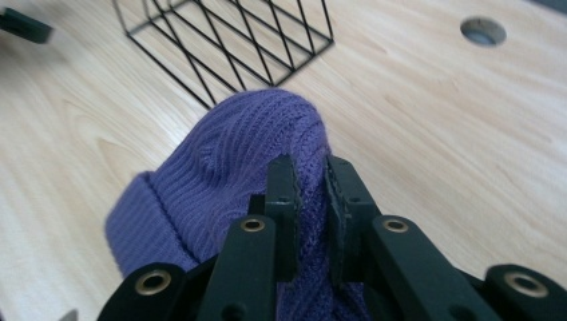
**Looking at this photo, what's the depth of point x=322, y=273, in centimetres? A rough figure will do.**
It's roughly 9cm from the lens.

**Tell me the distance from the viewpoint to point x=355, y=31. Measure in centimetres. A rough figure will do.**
Close to 34cm.

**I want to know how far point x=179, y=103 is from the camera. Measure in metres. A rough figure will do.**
Close to 0.30m.

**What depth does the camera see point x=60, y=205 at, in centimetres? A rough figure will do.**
I'd estimate 25cm.

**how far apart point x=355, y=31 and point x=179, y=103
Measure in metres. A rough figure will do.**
0.22m

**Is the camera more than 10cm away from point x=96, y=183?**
Yes.

